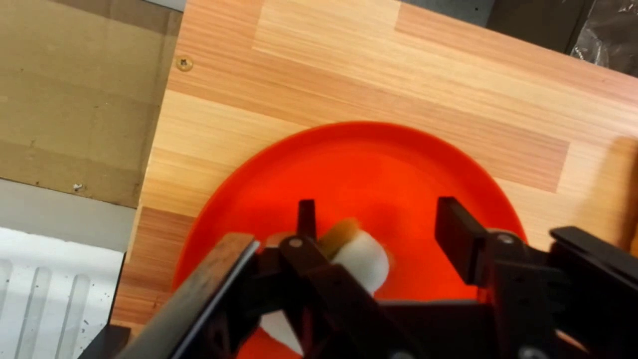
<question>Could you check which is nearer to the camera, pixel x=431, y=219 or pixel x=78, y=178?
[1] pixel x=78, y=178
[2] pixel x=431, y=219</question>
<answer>2</answer>
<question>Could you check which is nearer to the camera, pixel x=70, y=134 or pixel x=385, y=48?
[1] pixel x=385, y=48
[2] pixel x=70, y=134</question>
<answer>1</answer>
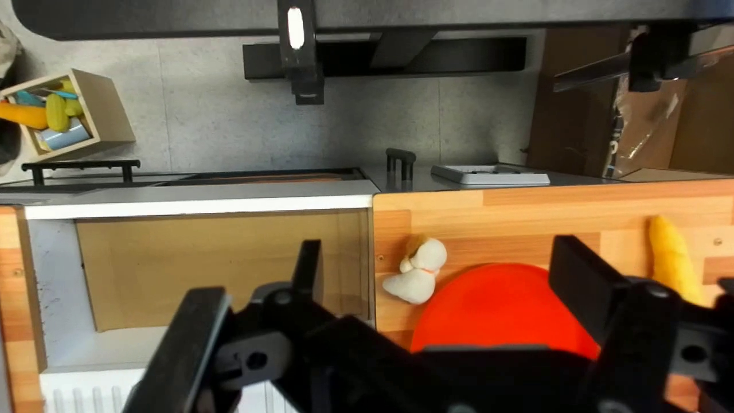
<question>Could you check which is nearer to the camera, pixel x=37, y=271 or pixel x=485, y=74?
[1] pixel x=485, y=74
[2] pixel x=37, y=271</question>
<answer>2</answer>
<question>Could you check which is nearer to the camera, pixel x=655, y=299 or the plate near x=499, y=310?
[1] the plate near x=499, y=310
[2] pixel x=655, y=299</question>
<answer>2</answer>
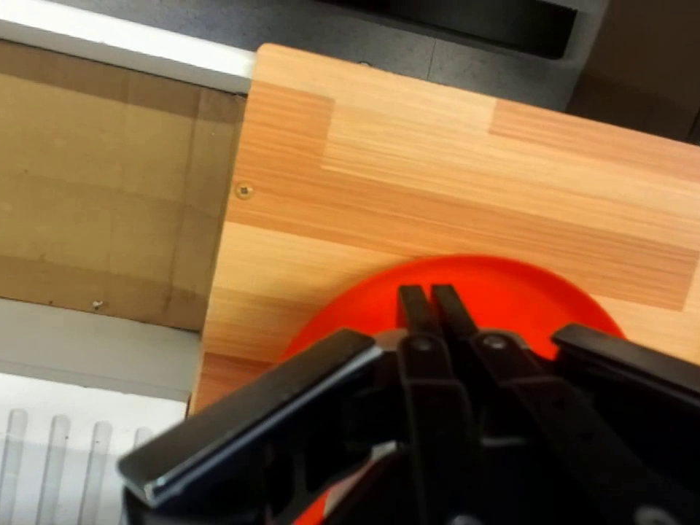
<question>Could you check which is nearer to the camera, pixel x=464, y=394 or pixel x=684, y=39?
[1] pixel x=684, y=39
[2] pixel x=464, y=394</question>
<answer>2</answer>
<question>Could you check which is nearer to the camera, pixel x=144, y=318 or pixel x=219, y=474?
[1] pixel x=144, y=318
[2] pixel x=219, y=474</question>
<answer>2</answer>
